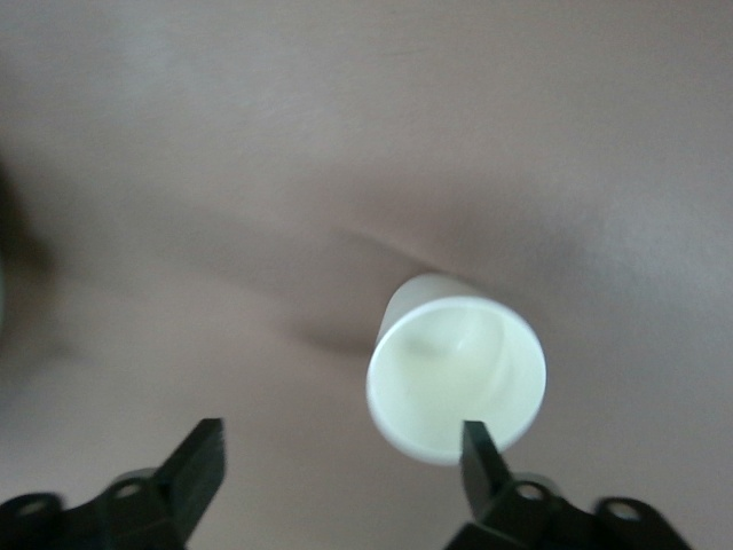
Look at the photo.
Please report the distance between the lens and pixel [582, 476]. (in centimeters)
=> approximately 30 centimeters
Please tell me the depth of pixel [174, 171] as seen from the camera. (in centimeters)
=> approximately 25 centimeters
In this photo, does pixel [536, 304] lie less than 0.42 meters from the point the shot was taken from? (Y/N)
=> Y
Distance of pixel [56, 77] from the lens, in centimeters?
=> approximately 24 centimeters
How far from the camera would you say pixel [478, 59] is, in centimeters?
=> approximately 23 centimeters
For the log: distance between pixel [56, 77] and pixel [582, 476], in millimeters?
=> approximately 401 millimeters
